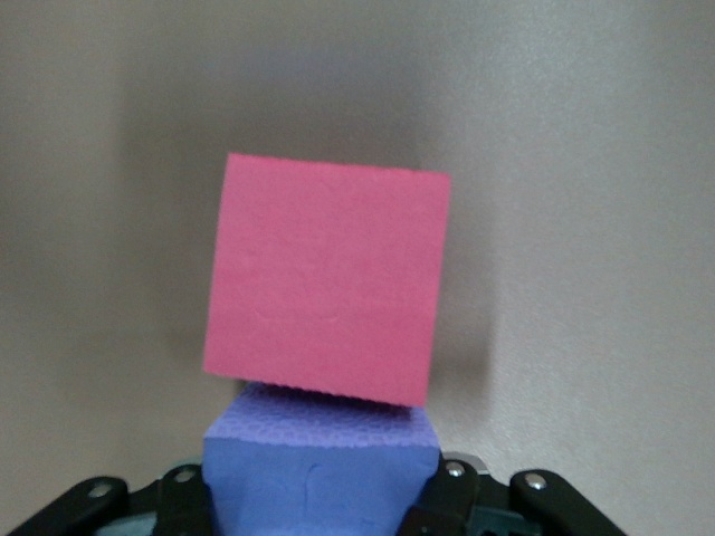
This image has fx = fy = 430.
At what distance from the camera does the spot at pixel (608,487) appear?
6.2 in.
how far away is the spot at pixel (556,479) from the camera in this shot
4.1 in.
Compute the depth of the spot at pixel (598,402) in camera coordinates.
6.2 in.
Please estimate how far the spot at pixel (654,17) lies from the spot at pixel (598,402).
5.6 in.
